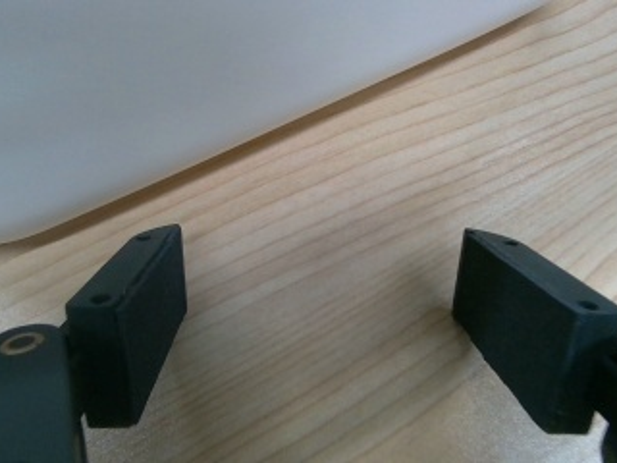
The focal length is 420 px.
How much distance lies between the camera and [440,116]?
143 mm

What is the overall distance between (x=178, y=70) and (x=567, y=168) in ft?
0.394

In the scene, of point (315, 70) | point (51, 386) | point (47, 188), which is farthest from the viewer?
point (315, 70)

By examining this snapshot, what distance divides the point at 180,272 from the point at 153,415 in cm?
3.4

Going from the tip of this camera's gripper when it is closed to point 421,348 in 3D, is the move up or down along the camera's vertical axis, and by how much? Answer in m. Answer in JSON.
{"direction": "down", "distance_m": 0.021}

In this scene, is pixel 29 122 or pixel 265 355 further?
pixel 265 355

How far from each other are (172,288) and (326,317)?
4.1cm

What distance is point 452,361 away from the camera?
104mm

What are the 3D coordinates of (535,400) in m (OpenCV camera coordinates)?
(0.036, 0.027, 0.070)

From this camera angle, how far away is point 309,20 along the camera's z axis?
98mm

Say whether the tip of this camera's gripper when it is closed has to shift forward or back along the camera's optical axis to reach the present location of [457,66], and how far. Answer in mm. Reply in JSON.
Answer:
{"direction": "forward", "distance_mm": 42}

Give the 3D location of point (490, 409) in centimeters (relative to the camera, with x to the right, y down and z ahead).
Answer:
(4.2, 4.1, 9.9)

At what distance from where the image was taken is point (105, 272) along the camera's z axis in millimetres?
70

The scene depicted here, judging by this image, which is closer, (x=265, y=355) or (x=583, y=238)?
(x=265, y=355)

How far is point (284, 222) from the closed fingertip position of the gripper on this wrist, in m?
0.014

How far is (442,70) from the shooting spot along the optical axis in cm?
15.4

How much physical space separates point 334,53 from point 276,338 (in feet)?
0.250

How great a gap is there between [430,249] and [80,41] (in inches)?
3.78

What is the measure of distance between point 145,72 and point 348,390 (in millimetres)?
83

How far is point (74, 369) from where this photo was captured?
6.1cm

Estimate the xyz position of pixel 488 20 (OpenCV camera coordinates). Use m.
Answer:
(0.061, -0.071, 0.145)

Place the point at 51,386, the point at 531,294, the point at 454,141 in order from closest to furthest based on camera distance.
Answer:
the point at 51,386, the point at 531,294, the point at 454,141

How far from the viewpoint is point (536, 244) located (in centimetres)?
12.2

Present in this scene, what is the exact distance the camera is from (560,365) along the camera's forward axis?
6.4 cm

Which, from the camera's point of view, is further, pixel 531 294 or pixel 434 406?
pixel 434 406

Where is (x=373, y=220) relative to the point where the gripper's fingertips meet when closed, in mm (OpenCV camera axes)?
(17, -11, 8)

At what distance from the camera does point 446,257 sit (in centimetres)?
11.8
